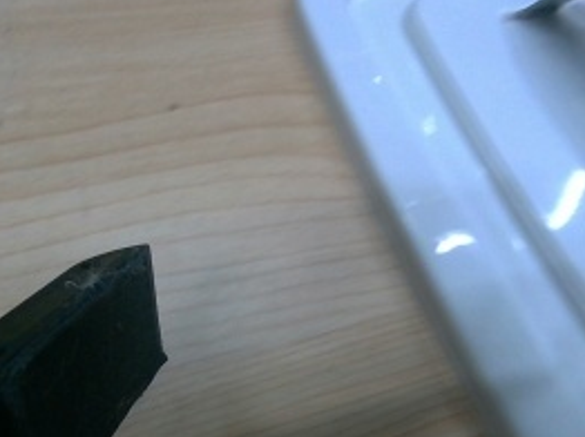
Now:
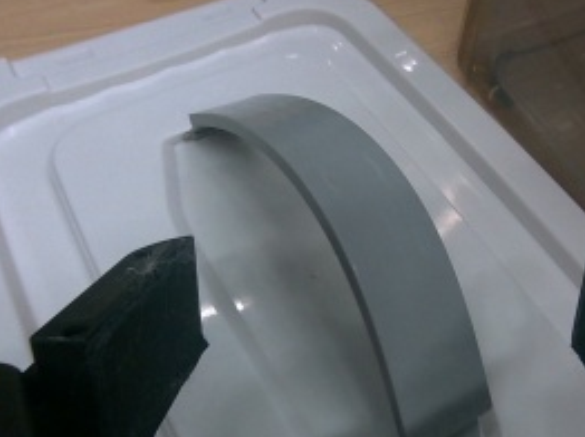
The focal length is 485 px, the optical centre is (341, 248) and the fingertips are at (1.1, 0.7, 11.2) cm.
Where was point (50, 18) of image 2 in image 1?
out of view
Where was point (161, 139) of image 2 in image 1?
[500, 12]
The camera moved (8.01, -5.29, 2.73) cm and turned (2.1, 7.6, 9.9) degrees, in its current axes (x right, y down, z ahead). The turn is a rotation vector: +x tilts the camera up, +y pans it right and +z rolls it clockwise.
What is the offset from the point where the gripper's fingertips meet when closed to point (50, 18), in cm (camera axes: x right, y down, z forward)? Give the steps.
Match in image 1: out of view, so can't triangulate
Estimated depth ≈ 18.8 cm
Right of the camera = (x − centre x) × depth / focal length = (50 − 341) × 18.8 / 485 = -11.3 cm
Down from the camera = (y − centre y) × depth / focal length = (18 − 248) × 18.8 / 485 = -8.9 cm
From the fingertips = (right, down, depth) − fingertips = (-11.3, -8.9, 18.8) − (1.1, 0.7, 11.2) = (-12.4, -9.6, 7.6) cm
Is that point where the fingertips would close? no
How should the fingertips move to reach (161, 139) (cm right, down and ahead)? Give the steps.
Match in image 1: (500, 12)
Lens distortion: small
Without the rotation = (500, 12) rotated by (-2.1, -7.6, -9.9) degrees = (391, 23)
Shift in x = 391 − 161 = 230 px
Pixels from centre = 391 − 341 = 50 px
Depth = (focal length × move right − pixels from centre × move ahead) / shift = (485 × 8.01 − 50 × 2.73) / 230 = (3884.85 − 136.5) / 230 = 3748.35 / 230 = 16.3 cm
Right of the camera = (x − centre x) × depth / focal length = (161 − 341) × 16.3 / 485 = -6.0 cm
Down from the camera = (y − centre y) × depth / focal length = (139 − 248) × 16.3 / 485 = -3.7 cm
From the fingertips = (right, down, depth) − fingertips = (-6.0, -3.7, 16.3) − (1.1, 0.7, 11.2) = (-7.1, -4.4, 5.1) cm
Is that point where the fingertips would close? no
